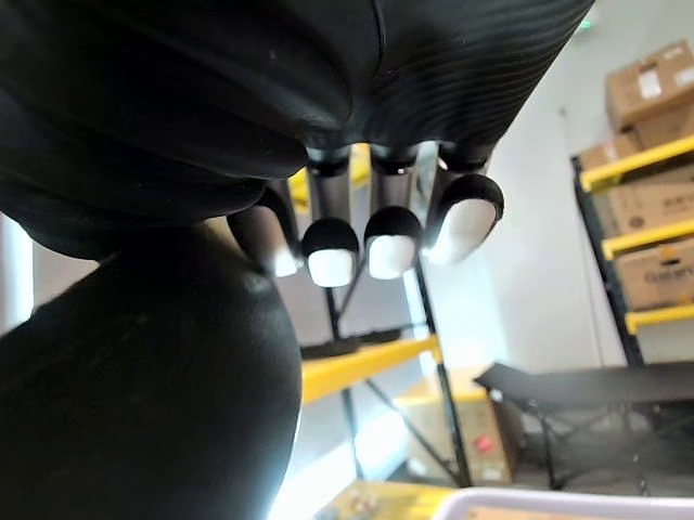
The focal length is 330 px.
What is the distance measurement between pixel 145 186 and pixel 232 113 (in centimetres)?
2.1

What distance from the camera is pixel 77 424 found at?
0.07m

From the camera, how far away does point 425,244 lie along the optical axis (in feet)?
0.38

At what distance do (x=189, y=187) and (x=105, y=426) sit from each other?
2.03 inches

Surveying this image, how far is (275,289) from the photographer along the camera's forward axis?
0.10m

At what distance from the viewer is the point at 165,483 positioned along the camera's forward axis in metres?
0.08

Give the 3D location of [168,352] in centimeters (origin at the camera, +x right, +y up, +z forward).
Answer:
(-3.8, -1.8, 7.4)

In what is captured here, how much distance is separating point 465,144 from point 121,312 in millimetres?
95

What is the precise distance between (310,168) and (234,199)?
0.04 metres

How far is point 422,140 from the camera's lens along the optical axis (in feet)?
0.29

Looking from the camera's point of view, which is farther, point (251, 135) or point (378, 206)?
point (378, 206)

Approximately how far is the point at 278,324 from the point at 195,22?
0.225 feet

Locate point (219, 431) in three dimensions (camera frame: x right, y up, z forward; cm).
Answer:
(-2.7, -3.6, 7.4)

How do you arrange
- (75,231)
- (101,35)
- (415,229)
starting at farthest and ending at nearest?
(415,229) > (75,231) > (101,35)

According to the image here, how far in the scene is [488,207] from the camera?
9.4cm

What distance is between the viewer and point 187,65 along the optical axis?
0.159 ft

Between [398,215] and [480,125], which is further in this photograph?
[398,215]

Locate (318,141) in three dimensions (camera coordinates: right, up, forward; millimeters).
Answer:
(-6, 36, 91)

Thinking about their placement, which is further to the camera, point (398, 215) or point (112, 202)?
point (398, 215)

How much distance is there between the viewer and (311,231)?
0.11m

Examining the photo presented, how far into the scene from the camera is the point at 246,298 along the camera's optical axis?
0.302ft

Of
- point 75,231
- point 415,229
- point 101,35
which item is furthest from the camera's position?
point 415,229

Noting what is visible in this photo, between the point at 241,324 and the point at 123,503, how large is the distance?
4.6cm
